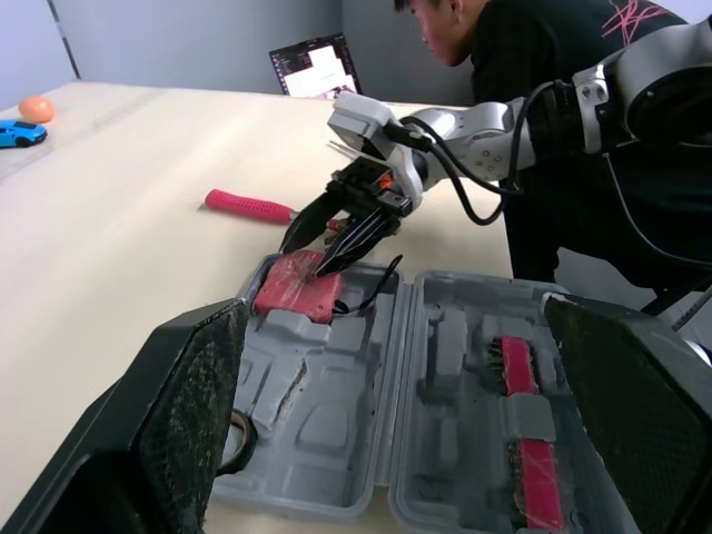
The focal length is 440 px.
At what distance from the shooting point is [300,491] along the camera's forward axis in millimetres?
223

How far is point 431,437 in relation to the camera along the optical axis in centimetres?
24.8

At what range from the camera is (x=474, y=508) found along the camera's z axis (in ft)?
0.722

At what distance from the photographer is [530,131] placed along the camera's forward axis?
0.340m

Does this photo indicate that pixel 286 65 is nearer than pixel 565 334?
No

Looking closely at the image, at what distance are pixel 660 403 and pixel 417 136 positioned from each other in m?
0.253

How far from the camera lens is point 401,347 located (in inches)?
11.51

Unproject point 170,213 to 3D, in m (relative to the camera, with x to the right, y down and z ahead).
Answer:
(-0.198, -0.061, 0.458)

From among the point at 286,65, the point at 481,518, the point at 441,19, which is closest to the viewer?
the point at 481,518

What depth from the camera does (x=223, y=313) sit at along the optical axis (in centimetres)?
8.4

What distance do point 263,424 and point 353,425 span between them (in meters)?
0.052

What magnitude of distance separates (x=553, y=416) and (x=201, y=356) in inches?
9.66

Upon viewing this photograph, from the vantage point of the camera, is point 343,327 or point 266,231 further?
point 266,231

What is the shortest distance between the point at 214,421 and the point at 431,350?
0.231 meters

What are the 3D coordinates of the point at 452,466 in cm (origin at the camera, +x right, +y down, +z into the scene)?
(5.1, 10.7, 23.7)

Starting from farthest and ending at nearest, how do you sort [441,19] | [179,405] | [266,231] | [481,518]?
[441,19] → [266,231] → [481,518] → [179,405]

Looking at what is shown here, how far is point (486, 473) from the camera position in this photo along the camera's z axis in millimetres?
234

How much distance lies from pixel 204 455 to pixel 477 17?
891mm

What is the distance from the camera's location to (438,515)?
0.690 feet

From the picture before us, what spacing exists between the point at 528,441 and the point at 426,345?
0.088 m

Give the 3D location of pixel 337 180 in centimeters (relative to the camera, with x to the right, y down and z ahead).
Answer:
(-1.6, -7.1, 34.3)

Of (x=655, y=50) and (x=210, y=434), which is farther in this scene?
(x=655, y=50)

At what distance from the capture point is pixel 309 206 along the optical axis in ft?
1.174
